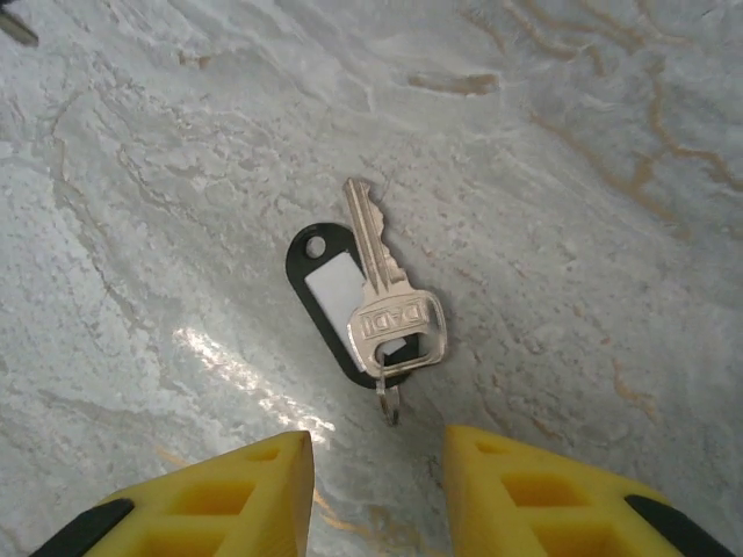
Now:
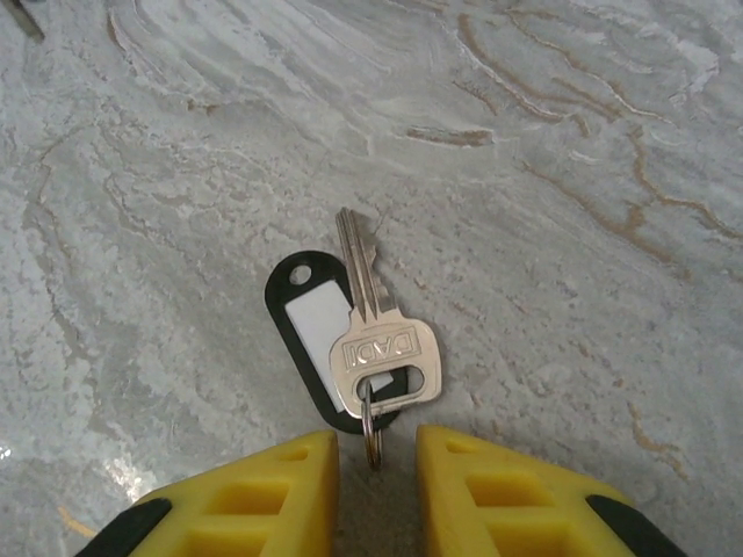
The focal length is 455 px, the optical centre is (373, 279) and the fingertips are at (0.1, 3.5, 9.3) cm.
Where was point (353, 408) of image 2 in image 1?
[372, 369]
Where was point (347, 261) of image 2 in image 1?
[357, 235]
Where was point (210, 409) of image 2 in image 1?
[254, 369]
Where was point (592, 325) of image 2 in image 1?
[587, 287]
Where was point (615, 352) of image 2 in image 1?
[606, 312]
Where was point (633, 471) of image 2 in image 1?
[610, 416]
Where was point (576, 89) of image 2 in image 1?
[595, 12]
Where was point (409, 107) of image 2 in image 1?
[408, 47]
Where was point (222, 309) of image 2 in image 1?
[250, 281]
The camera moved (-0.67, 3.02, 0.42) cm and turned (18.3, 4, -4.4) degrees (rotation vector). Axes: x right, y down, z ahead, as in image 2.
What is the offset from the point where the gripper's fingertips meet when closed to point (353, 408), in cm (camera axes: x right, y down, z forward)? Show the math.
In image 1: (372, 369)
Lens distortion: small
Corrected for the turn = (372, 369) rotated by (-18.3, -4, 4.4) degrees = (324, 535)
Shift in y = 535 - 408 = 127 px
Pixels from centre = 535 - 279 = 256 px
Depth = (focal length · move down - pixels from centre · move ahead) / shift = (455 · 3.02 - 256 · 0.42) / 127 = (1374.1 - 107.52) / 127 = 1266.58 / 127 = 10.0 cm
Right of the camera = (x - centre x) · depth / focal length = (353 - 373) · 10.0 / 455 = -0.4 cm
Down from the camera = (y - centre y) · depth / focal length = (408 - 279) · 10.0 / 455 = 2.8 cm
Offset = (right, down, depth) - fingertips = (-0.4, 2.8, 10.0) - (0.1, 3.5, 9.3) = (-0.5, -0.7, 0.7) cm
If I closed now, would that point be between the fingertips? maybe
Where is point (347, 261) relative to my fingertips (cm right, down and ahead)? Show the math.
In image 1: (357, 235)
Lens distortion: small
Corrected for the turn = (357, 235) rotated by (-18.3, -4, 4.4) degrees = (322, 380)
Shift in y = 380 - 261 = 119 px
Pixels from centre = 380 - 279 = 101 px
Depth = (focal length · move down - pixels from centre · move ahead) / shift = (455 · 3.02 - 101 · 0.42) / 119 = (1374.1 - 42.42) / 119 = 1331.68 / 119 = 11.2 cm
Right of the camera = (x - centre x) · depth / focal length = (347 - 373) · 11.2 / 455 = -0.6 cm
Down from the camera = (y - centre y) · depth / focal length = (261 - 279) · 11.2 / 455 = -0.4 cm
Offset = (right, down, depth) - fingertips = (-0.6, -0.4, 11.2) - (0.1, 3.5, 9.3) = (-0.7, -3.9, 1.9) cm
If I closed now, would that point be between the fingertips? no
